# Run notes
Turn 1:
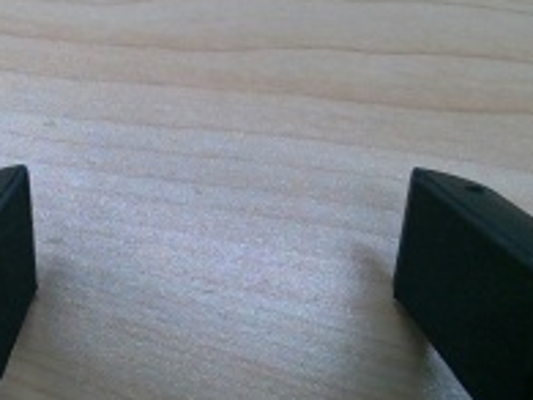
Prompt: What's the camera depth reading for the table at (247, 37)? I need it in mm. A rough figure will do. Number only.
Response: 132

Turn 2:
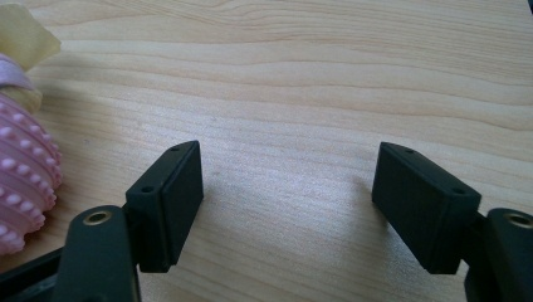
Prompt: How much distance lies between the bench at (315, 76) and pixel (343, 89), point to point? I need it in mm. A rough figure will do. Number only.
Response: 16

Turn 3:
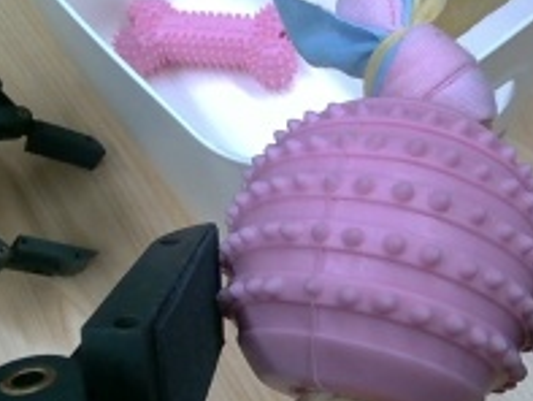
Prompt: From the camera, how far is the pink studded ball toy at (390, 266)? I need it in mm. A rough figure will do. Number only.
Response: 76

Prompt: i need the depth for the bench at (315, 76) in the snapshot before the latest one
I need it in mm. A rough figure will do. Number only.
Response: 133

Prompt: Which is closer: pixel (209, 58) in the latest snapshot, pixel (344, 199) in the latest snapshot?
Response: pixel (344, 199) in the latest snapshot

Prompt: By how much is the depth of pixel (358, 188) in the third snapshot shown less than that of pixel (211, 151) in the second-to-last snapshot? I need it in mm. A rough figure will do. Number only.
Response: 33

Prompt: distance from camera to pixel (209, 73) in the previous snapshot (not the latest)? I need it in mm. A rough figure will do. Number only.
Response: 133

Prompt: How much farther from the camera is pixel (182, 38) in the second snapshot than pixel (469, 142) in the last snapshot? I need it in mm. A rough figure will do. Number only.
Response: 64

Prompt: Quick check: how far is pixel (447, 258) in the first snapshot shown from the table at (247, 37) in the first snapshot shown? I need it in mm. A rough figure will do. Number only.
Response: 71

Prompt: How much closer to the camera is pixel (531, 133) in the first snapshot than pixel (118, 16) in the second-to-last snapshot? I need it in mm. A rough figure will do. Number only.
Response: 25

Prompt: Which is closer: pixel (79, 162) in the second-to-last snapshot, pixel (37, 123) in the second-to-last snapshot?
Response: pixel (37, 123) in the second-to-last snapshot

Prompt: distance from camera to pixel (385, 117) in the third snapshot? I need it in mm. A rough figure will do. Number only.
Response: 84

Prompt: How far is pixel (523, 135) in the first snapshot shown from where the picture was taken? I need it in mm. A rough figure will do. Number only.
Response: 129

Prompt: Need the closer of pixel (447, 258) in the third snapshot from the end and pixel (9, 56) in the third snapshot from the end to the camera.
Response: pixel (447, 258) in the third snapshot from the end

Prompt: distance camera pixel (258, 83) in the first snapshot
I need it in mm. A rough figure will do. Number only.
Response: 126

